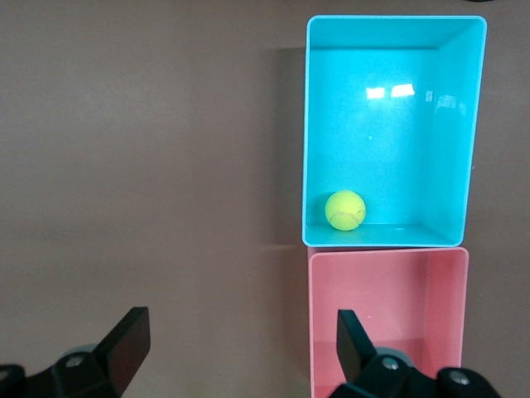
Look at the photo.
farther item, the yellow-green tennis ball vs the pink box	pink box
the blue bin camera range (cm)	53.6
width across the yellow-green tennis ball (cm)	6.3
